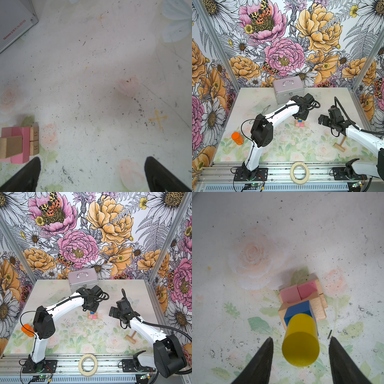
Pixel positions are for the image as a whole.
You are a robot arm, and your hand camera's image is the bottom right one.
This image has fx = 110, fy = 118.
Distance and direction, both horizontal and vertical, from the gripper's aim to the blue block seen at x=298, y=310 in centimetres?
0.3cm left, 0.6cm up

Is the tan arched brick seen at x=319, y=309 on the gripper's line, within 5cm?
yes

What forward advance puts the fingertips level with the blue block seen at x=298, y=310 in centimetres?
approximately 3.5cm

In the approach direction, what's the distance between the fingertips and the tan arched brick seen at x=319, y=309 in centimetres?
approximately 5.2cm

